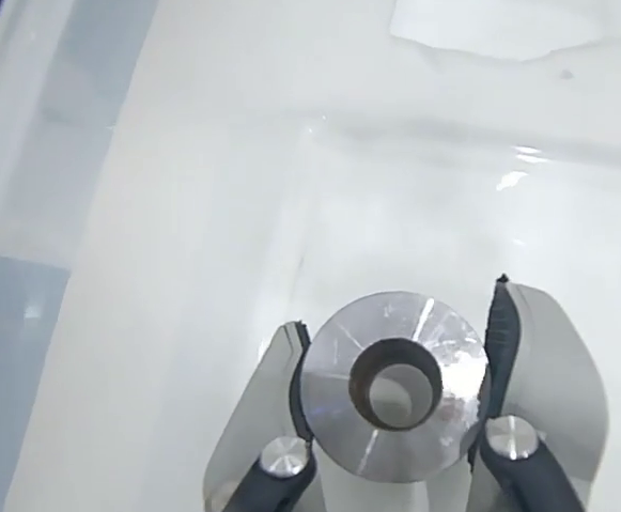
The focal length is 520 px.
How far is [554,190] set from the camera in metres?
0.155

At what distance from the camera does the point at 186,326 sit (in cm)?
16.7

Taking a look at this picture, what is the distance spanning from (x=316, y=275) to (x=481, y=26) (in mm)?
84

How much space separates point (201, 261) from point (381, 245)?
0.186ft

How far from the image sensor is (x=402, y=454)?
0.313 feet

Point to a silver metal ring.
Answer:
(434, 436)

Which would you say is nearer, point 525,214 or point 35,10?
point 35,10

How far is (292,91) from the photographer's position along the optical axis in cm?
17.4

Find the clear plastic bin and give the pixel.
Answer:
[17, 211]

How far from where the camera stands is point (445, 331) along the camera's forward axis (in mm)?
102

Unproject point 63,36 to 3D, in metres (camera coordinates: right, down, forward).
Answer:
(-0.034, -0.030, 0.081)

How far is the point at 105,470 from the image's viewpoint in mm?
158

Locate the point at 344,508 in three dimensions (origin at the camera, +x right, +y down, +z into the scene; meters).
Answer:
(0.008, 0.072, 0.140)

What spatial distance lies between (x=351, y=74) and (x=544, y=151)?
0.212 ft

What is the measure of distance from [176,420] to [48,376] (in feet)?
0.146

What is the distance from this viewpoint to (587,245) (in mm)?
148

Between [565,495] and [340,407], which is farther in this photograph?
[340,407]

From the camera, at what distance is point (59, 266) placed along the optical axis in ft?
0.600

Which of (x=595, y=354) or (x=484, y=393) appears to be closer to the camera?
(x=484, y=393)
